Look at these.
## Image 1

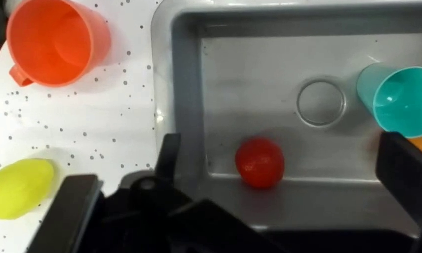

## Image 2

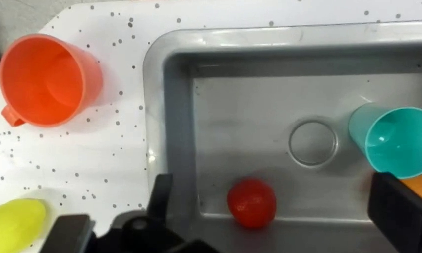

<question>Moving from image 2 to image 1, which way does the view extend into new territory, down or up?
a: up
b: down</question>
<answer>b</answer>
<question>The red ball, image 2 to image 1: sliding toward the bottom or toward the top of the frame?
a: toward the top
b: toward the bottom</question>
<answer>a</answer>
